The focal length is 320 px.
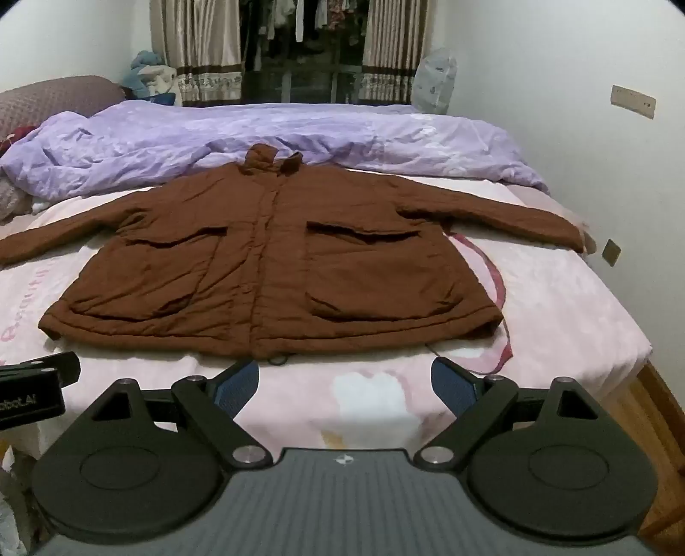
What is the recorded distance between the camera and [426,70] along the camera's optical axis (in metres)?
2.216

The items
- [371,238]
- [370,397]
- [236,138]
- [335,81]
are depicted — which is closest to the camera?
[370,397]

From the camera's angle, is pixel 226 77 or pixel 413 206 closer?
pixel 413 206

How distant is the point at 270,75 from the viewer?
3.100m

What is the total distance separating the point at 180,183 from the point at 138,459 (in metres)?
0.642

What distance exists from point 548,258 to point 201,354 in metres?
0.567

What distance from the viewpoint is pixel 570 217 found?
719 mm

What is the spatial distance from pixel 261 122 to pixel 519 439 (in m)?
1.070

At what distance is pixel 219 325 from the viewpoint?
11.63 inches

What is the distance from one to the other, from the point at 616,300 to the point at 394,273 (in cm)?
41.4

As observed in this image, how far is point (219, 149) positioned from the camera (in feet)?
2.444

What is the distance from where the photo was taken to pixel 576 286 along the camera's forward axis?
0.430 meters

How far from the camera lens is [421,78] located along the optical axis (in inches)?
89.50

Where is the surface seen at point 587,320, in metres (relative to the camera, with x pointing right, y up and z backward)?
(0.349, -0.054, -0.359)

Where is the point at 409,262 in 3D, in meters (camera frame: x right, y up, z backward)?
(0.082, 0.026, -0.397)

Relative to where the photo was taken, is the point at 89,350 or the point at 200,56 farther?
the point at 200,56

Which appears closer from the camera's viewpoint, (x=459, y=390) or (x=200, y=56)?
(x=459, y=390)

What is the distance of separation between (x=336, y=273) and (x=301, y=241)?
0.283ft

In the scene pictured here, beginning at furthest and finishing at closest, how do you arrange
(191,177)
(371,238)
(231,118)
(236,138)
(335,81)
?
(335,81)
(231,118)
(236,138)
(191,177)
(371,238)

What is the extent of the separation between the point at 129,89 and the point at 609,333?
3028 millimetres

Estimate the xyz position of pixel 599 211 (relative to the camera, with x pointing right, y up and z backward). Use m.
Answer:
(1.153, 0.325, -1.073)

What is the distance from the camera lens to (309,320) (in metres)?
0.308

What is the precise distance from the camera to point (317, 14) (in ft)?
7.682
